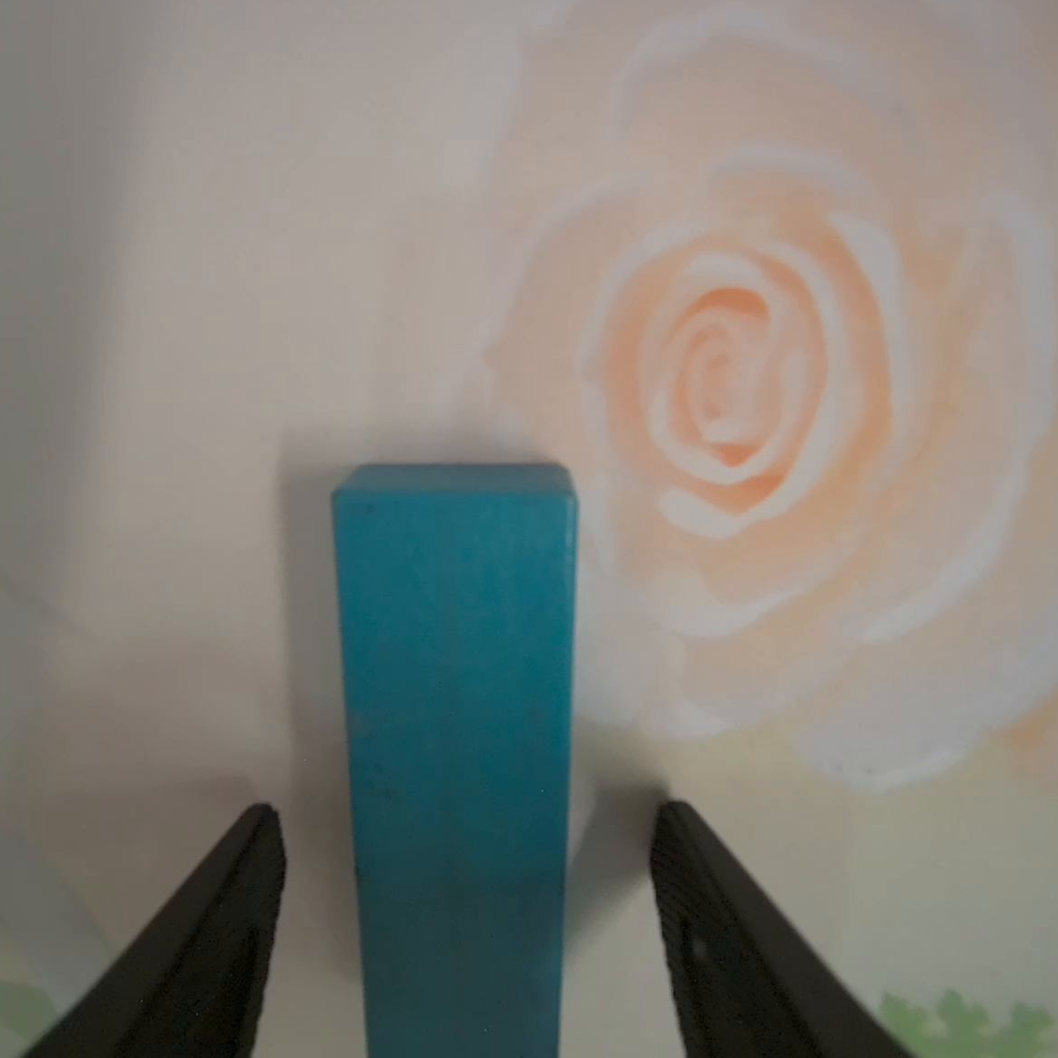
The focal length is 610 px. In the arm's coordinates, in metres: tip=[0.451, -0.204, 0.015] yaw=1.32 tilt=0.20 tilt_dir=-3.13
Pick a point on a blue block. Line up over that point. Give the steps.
Blue block: at (453, 540)
Where the gripper would land: (476, 841)
Gap right in the image ≈ -0.002 m
Gap up in the image ≈ 0.049 m
Image right, in the arm's axes = (cos(yaw), sin(yaw)) = (cos(1.32), sin(1.32)) = (0.248, 0.969)
Image up, in the arm's axes = (-sin(yaw), cos(yaw)) = (-0.969, 0.248)
Move = gap right · image right + gap up · image up = -0.002 · (0.248, 0.969) + 0.049 · (-0.969, 0.248) = (-0.048, 0.010) m
New position = tip + move = (0.451, -0.204) + (-0.048, 0.010) = (0.403, -0.194) m
Length of the move = √((-0.048)² + 0.010²) = 0.049 m
Lined up before the move (within 0.02 m)? 0.049 ≥ 0.02, so no
